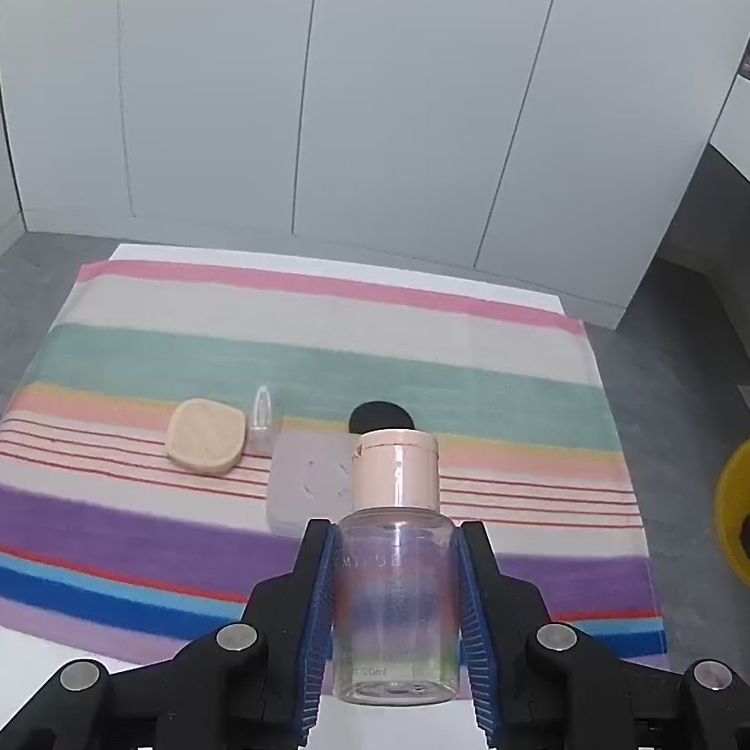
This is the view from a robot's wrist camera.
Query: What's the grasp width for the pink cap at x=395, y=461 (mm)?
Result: 19 millimeters.
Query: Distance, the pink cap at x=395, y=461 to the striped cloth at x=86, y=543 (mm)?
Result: 316 millimeters.
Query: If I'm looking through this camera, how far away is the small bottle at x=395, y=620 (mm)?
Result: 101 millimeters.
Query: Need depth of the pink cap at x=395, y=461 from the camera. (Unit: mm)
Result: 116 millimeters.
